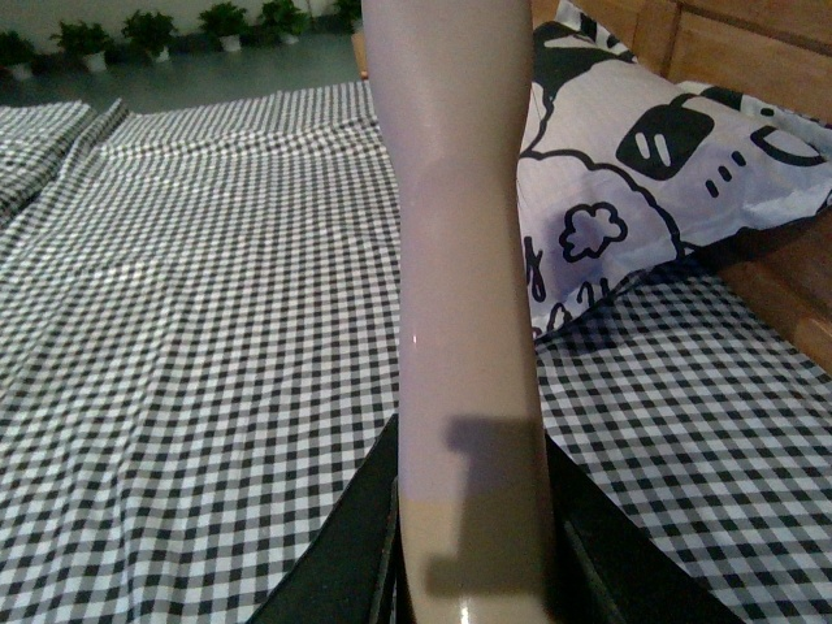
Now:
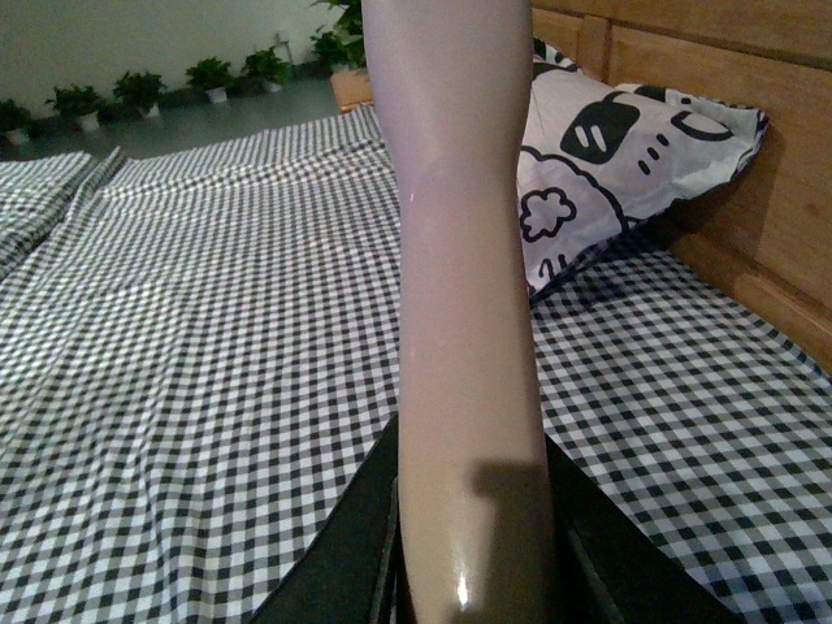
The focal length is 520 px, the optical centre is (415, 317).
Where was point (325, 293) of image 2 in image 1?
[334, 292]
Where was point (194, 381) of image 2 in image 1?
[183, 387]
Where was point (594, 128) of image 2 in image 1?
[658, 137]
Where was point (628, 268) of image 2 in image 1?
[674, 295]
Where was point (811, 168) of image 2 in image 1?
out of view
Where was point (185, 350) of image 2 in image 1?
[175, 348]
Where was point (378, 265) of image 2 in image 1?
[394, 265]
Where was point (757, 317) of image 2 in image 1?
[821, 370]
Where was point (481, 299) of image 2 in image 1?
moved
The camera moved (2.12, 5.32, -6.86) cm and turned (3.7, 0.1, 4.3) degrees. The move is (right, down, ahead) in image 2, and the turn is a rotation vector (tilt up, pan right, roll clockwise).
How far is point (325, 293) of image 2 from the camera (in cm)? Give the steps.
Match in image 1: (334, 292)
Lens distortion: small
Corrected for the turn = (334, 292) rotated by (-3.7, -0.1, -4.3) degrees = (333, 332)
Shift in y = 332 - 293 = 39 px
Pixels from centre = 332 - 317 = 15 px
Depth = (focal length * move down - pixels from centre * move ahead) / shift = (520 * 5.32 - 15 * (-6.86)) / 39 = (2766.4 - (-102.9)) / 39 = 2869.3 / 39 = 73.6 cm
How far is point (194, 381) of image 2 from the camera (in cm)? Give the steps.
Match in image 1: (183, 387)
Lens distortion: small
Corrected for the turn = (183, 387) rotated by (-3.7, -0.1, -4.3) degrees = (186, 439)
Shift in y = 439 - 381 = 58 px
Pixels from centre = 439 - 317 = 122 px
Depth = (focal length * move down - pixels from centre * move ahead) / shift = (520 * 5.32 - 122 * (-6.86)) / 58 = (2766.4 - (-836.92)) / 58 = 3603.32 / 58 = 62.1 cm
